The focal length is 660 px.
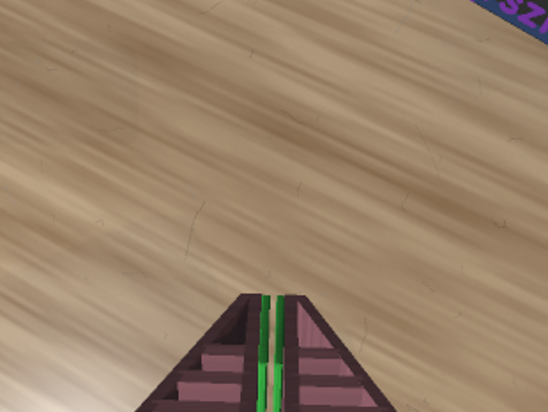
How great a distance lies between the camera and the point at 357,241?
8.27 inches

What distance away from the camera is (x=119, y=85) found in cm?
22.7

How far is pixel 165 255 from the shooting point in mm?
220

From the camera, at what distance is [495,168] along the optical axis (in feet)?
0.672

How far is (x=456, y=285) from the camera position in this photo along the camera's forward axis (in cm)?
20.4
